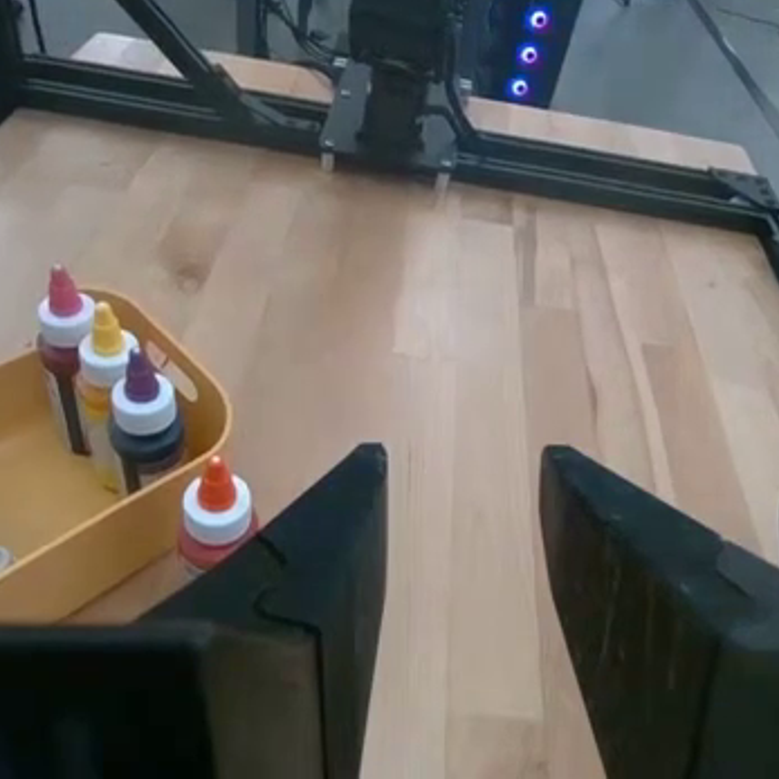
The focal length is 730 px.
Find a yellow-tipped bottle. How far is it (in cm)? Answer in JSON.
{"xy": [104, 351], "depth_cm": 33.2}
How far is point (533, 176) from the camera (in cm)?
68.7
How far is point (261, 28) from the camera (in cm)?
225.7
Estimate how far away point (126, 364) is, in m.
0.32
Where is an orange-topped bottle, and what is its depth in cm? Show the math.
Location: (218, 524)
Edges: (178, 539), (246, 487)
Size in pixels = sqrt((246 - 178)**2 + (539 - 487)**2) = 86 px
Real size ~ 3.5 cm
Depth = focal length * real size / size in pixels = 730 * 3.5 / 86 = 29.7 cm
